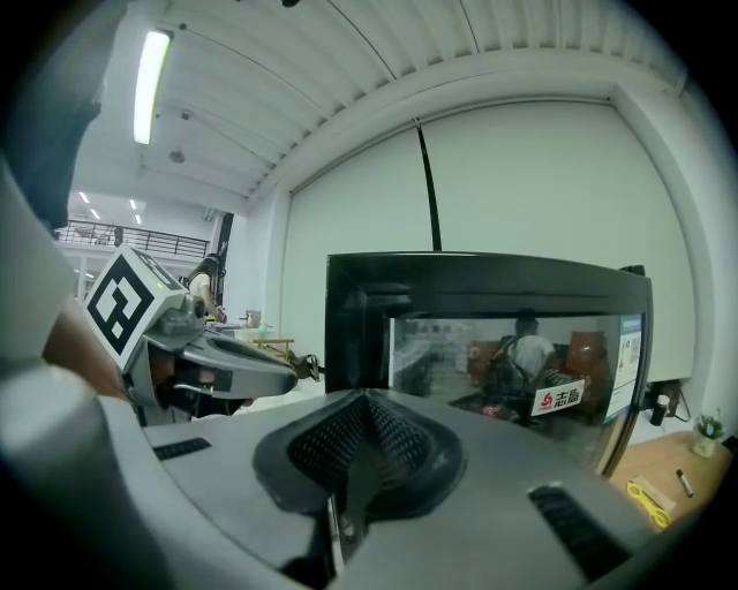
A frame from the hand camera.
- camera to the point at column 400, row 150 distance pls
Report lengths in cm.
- about 111.0cm
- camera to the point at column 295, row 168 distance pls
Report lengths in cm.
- about 155.8cm
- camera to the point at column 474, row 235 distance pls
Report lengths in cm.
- about 88.5cm
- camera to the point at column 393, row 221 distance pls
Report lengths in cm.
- about 113.9cm
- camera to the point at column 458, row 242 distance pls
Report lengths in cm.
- about 93.8cm
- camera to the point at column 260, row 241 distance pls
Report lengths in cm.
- about 185.2cm
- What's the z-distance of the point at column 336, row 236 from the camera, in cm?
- about 141.8cm
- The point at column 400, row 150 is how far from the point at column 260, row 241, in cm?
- about 179.8cm
